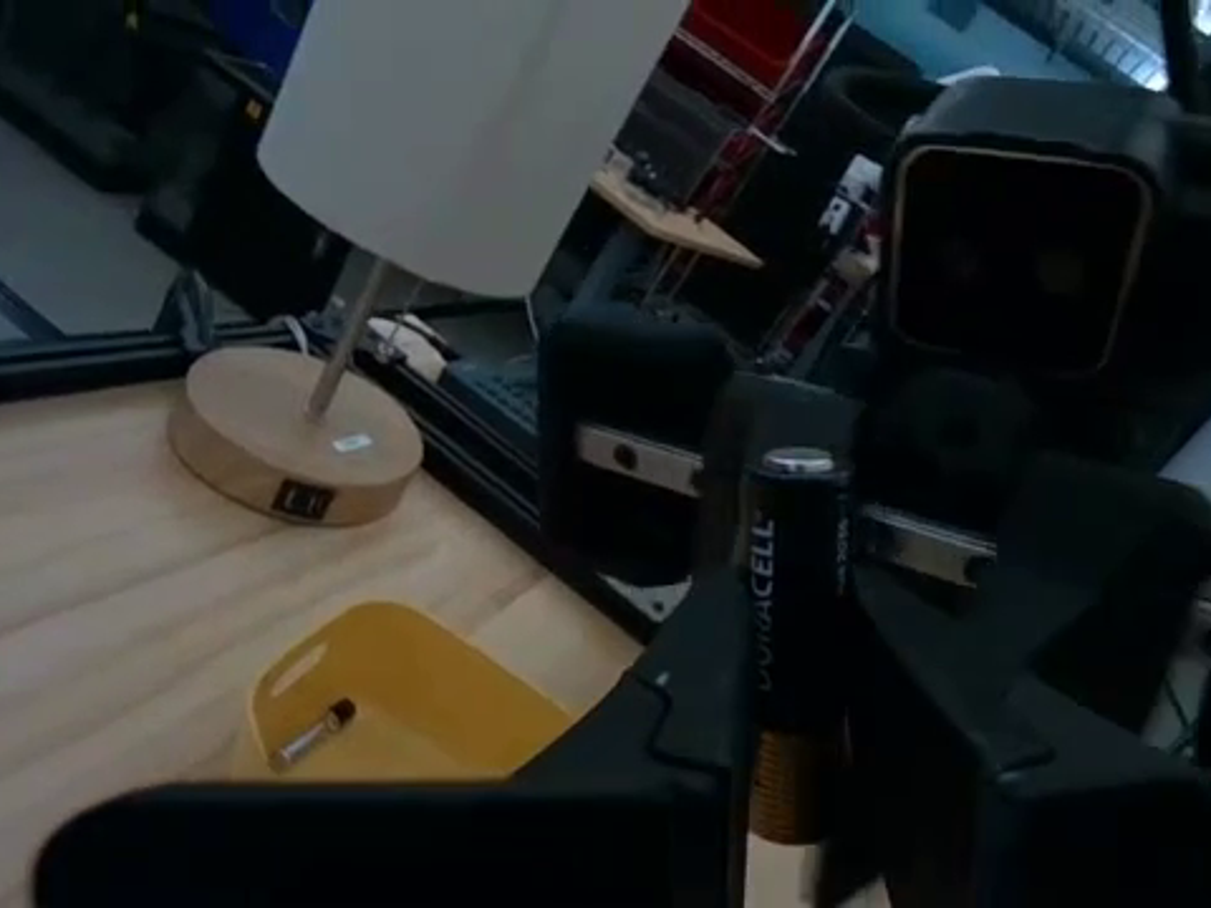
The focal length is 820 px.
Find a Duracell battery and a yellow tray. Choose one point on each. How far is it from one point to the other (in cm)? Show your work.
Duracell battery: at (801, 513), depth ≈ 9.4 cm
Yellow tray: at (452, 720), depth ≈ 38.7 cm
Difference across the image ≈ 18.0 cm
Depth difference = 38.7 - 9.4 = 29.3 cm
Straight-line distance = sqrt(difference across the image^2 + depth difference^2) = sqrt(18.0^2 + 29.3^2) = 34.4 cm
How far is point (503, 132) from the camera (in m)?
0.375
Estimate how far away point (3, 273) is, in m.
1.770
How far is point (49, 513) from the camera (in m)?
0.376
